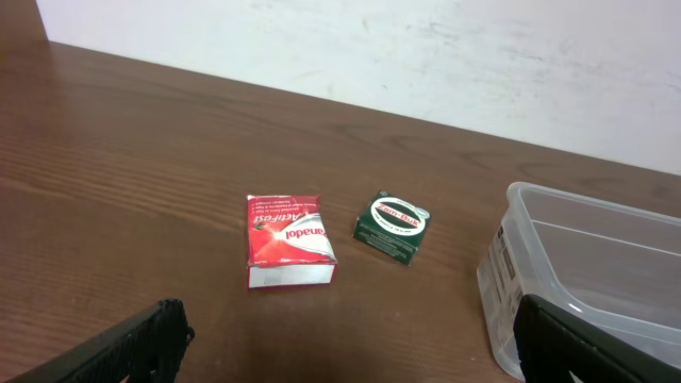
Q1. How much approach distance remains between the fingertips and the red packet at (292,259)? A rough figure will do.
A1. Approx. 15 cm.

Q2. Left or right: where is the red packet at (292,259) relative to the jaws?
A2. Hmm, left.

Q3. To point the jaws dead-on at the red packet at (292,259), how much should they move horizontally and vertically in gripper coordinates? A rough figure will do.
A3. Go 4 cm to the left and 9 cm down.

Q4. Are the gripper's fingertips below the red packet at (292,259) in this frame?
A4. Yes.

